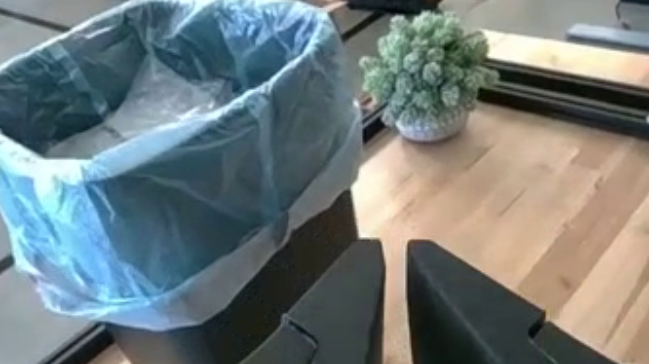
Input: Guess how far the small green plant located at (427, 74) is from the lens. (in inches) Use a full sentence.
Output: From where the picture was taken, the small green plant located at (427, 74) is about 26.5 in away.
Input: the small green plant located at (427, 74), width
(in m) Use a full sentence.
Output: The breadth of the small green plant located at (427, 74) is about 0.135 m.
